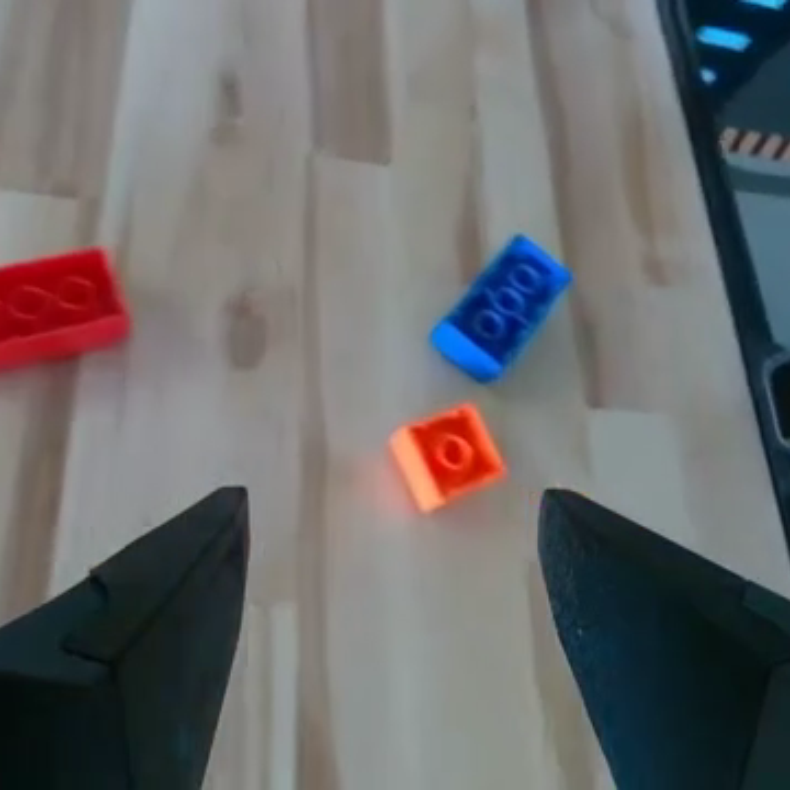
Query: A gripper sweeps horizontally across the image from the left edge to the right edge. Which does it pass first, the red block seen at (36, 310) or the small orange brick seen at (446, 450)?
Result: The red block
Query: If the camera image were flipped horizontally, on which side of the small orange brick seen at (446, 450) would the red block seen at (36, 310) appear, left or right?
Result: Right
